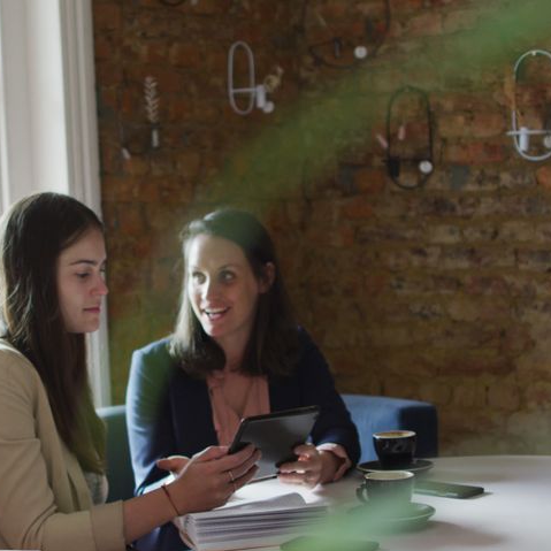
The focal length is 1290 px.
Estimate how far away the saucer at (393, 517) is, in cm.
210.7
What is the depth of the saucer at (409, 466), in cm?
252.5
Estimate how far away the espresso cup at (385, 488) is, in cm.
218.9
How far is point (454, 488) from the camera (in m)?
2.371
